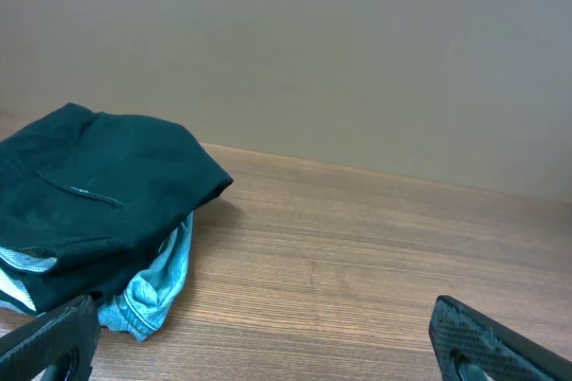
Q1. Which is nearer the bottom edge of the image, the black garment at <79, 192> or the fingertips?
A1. the fingertips

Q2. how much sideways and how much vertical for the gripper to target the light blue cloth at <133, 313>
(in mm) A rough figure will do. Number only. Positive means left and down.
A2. [+98, +121]

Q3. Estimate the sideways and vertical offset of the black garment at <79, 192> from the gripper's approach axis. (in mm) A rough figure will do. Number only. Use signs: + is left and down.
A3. [+178, +72]

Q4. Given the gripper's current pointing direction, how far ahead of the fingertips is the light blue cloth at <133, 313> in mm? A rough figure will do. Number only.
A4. 117

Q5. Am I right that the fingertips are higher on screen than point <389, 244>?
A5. no

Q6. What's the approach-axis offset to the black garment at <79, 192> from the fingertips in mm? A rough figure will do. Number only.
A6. 221

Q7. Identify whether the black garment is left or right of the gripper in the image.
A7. left

